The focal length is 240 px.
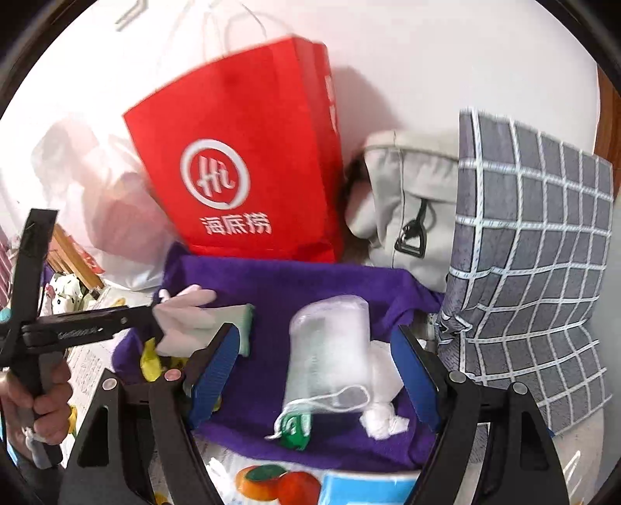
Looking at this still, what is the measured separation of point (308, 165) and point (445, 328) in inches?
7.73

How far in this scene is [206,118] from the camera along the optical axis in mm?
178

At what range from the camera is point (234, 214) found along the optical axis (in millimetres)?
258

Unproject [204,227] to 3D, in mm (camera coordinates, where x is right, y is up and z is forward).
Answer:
(-145, 47, 285)

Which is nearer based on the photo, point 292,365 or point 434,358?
point 434,358

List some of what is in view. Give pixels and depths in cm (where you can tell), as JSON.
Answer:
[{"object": "mesh bag", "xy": [330, 350]}, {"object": "grey checked cushion", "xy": [532, 253]}, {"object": "beige pouch", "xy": [408, 218], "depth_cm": 23.0}, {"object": "glove", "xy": [198, 315], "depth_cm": 22.6}, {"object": "towel", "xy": [295, 284], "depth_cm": 28.8}]

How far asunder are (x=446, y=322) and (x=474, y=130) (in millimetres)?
163

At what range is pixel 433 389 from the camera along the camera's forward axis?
6.5cm

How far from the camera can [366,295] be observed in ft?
0.839

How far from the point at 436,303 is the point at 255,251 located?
0.731 ft

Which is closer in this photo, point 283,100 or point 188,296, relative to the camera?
point 283,100

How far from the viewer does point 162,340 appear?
7.62 inches

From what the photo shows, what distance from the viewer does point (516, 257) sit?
0.148 metres

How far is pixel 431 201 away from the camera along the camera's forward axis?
0.672 feet

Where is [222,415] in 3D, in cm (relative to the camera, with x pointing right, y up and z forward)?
(-9.6, -15.4, 19.5)

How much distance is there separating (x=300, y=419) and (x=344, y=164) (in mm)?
288

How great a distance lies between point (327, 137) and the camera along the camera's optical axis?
0.221 meters

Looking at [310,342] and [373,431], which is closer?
[373,431]
